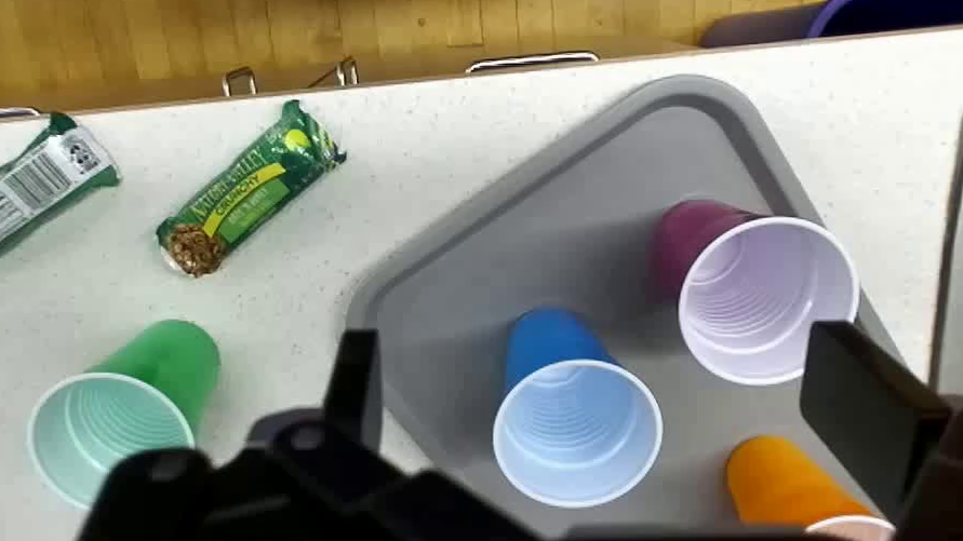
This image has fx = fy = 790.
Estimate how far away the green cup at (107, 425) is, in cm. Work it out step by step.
Physical span: about 12.8 cm
Endpoints: (38, 468), (220, 356)
Apparent span = sqrt((220 - 38)^2 + (468 - 356)^2) = 214 px
Distance from the camera = focal length * physical span / apparent span = 790 * 12.8 / 214 = 47.3 cm
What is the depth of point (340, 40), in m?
1.314
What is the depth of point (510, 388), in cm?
45.3
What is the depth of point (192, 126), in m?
0.498
